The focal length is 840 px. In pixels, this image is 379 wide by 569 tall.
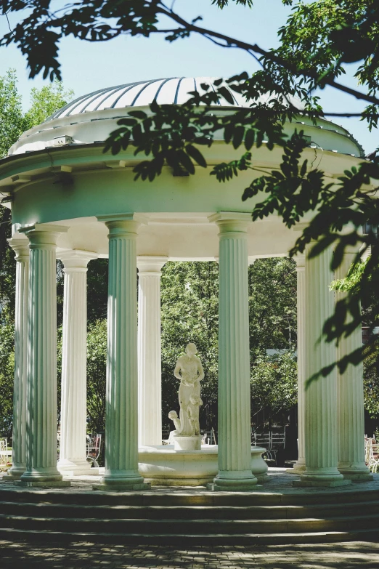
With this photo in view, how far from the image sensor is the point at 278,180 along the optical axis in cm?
962

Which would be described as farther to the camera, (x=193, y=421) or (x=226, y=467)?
(x=193, y=421)

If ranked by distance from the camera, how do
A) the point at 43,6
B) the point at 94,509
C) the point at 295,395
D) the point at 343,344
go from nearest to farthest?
1. the point at 43,6
2. the point at 94,509
3. the point at 343,344
4. the point at 295,395

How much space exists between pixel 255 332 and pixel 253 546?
30765 mm

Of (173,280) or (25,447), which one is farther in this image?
(173,280)

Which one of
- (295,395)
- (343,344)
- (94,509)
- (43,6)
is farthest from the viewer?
(295,395)

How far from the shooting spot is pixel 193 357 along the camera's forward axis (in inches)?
1179

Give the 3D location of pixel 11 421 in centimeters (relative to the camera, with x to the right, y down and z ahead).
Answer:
(-1278, 984, 5991)

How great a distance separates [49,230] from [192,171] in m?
18.5

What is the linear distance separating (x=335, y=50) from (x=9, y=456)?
45973mm

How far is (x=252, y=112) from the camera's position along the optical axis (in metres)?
10.3

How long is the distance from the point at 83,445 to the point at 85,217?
1039 centimetres

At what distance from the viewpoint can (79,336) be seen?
1268 inches

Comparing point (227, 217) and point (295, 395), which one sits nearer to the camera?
point (227, 217)

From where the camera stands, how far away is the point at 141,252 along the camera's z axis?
33750 millimetres

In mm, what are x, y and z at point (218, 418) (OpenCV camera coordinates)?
(876, 3979, 24891)

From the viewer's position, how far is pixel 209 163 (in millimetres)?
24297

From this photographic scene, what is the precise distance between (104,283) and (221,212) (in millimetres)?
39999

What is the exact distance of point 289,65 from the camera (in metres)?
9.11

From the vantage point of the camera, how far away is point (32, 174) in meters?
26.7

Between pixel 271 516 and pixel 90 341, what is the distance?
31310mm

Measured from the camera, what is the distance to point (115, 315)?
25.3m

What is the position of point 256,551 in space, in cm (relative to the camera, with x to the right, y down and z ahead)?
(166, 660, 2069)
